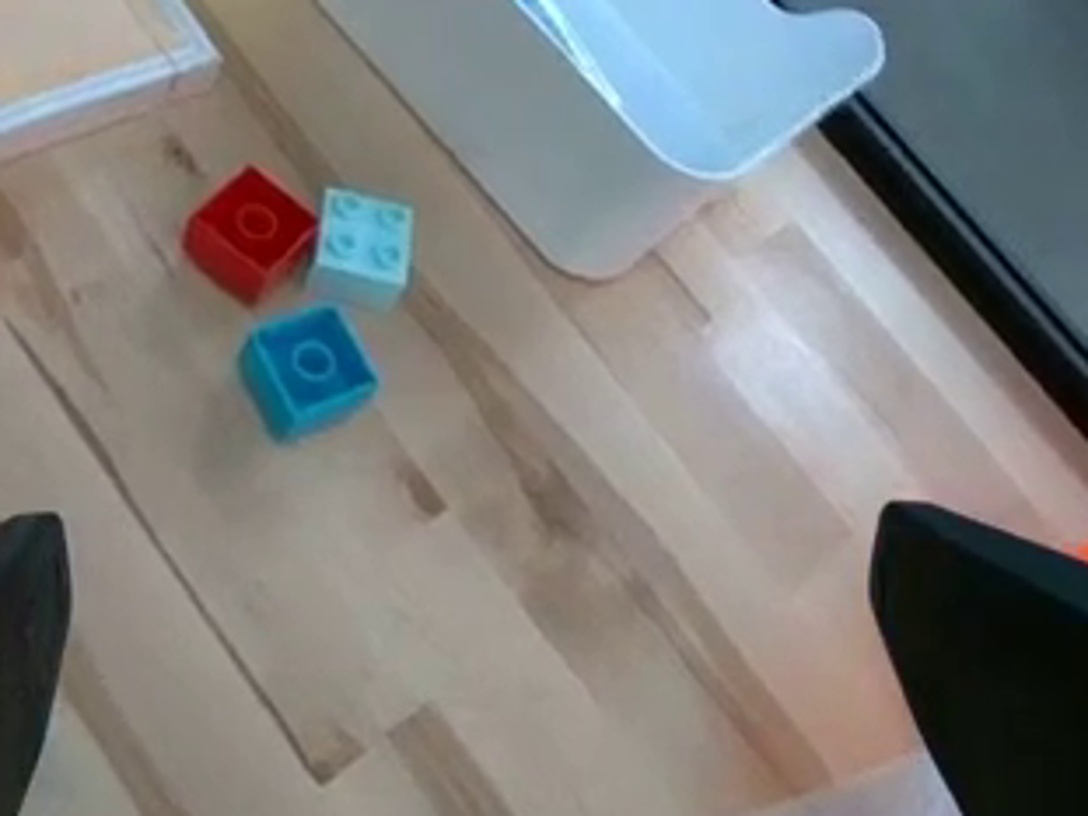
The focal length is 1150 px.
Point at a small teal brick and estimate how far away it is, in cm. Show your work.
Pixel: (309, 372)
Edges: (252, 398), (361, 343)
Apparent span = √((361 − 252)² + (398 − 343)²) = 122 px
Physical span ≈ 3.8 cm
Distance = focal length × physical span / apparent span = 1150 × 3.8 / 122 = 35.8 cm
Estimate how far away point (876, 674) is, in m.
0.400
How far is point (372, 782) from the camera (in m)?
0.327
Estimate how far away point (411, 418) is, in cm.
38.4
